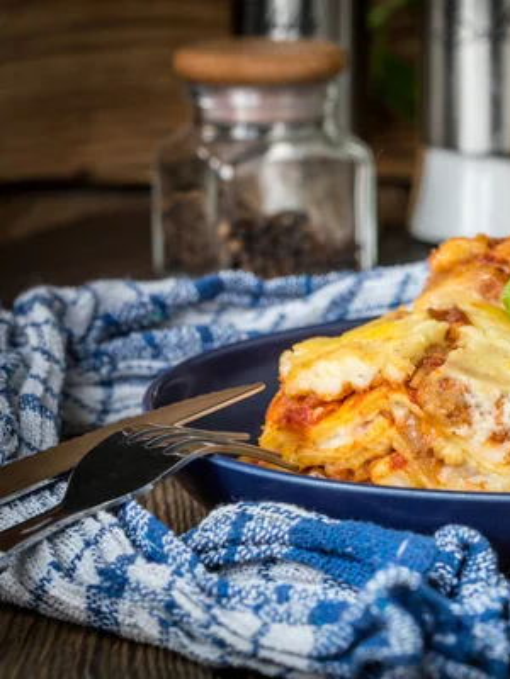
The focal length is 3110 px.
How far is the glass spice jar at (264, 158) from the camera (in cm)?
113.3
